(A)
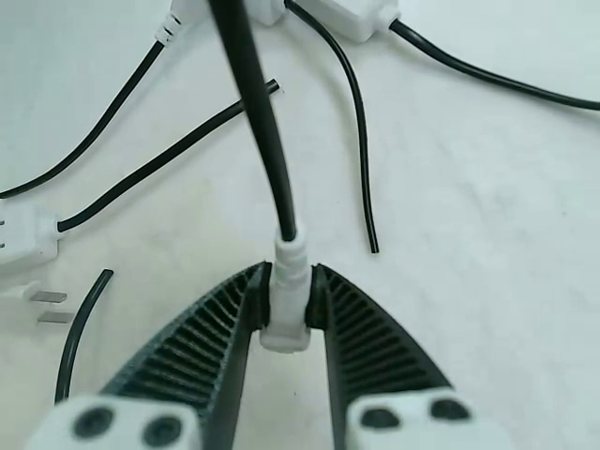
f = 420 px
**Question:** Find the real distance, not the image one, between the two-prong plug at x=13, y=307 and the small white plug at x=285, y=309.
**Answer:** Roughly 14.8 cm.

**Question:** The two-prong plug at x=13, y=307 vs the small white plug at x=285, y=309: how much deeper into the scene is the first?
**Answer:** Roughly 7.0 cm.

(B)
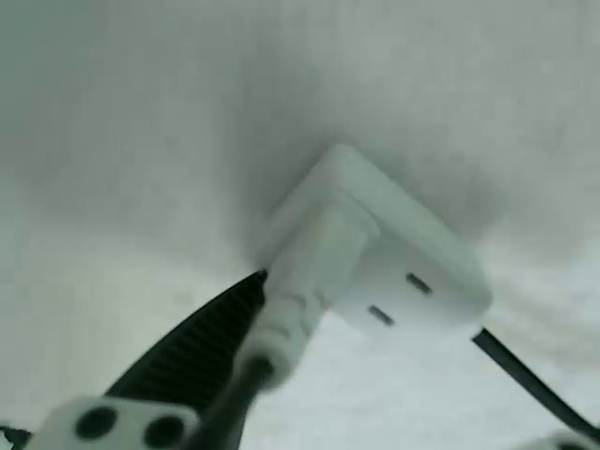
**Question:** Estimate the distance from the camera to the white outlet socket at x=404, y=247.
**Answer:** Roughly 9.8 cm.

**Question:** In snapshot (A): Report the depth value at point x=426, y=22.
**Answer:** Roughly 19.9 cm.

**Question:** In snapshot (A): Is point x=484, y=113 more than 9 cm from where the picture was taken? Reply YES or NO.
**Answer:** YES.

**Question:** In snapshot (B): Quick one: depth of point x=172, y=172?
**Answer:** Roughly 10.8 cm.

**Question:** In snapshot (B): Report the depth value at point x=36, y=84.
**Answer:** Roughly 9.9 cm.

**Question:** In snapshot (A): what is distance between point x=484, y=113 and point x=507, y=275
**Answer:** Roughly 6.9 cm.

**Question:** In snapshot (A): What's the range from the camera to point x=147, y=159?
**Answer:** Roughly 22.1 cm.

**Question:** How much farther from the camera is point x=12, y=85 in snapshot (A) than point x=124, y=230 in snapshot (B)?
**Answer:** 14.2 cm.

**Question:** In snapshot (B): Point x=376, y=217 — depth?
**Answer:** Roughly 9.4 cm.

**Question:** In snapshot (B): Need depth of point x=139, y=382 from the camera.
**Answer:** Roughly 8.2 cm.

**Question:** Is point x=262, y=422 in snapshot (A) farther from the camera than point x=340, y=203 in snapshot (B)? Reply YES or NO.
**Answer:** YES.

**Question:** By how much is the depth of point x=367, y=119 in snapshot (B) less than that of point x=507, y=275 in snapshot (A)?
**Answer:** 6.7 cm.

